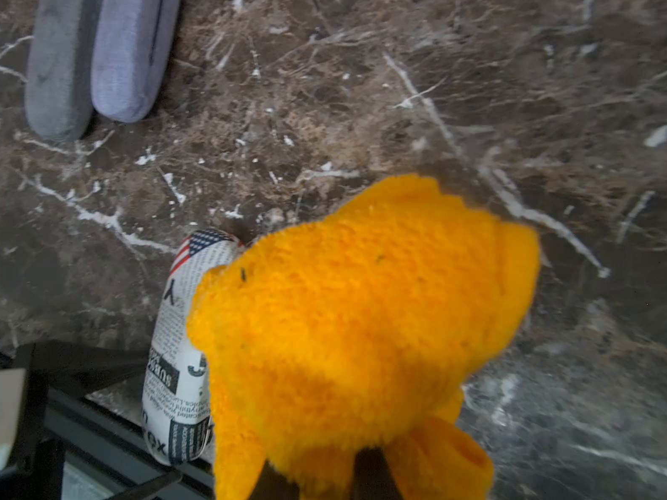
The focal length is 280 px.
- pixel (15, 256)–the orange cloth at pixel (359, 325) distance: 44 cm.
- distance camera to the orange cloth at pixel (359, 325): 7 cm.
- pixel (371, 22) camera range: 19 cm.
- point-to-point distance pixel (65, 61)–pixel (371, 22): 26 cm.
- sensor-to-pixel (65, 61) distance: 24 cm.
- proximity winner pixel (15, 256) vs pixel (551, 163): Pixel (551, 163).
